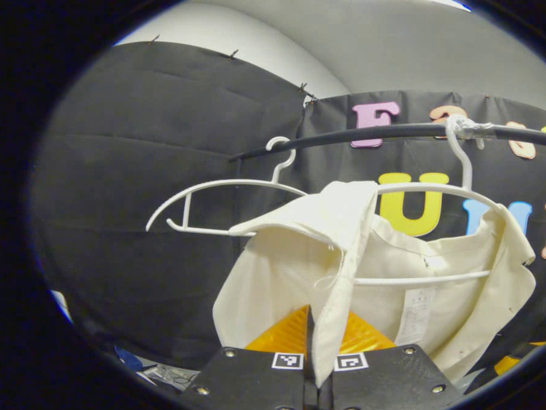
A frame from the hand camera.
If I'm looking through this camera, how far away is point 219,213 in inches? 36.7 inches
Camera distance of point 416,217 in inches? 26.0 inches
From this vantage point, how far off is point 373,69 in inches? 61.5 inches
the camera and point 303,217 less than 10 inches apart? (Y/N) Y
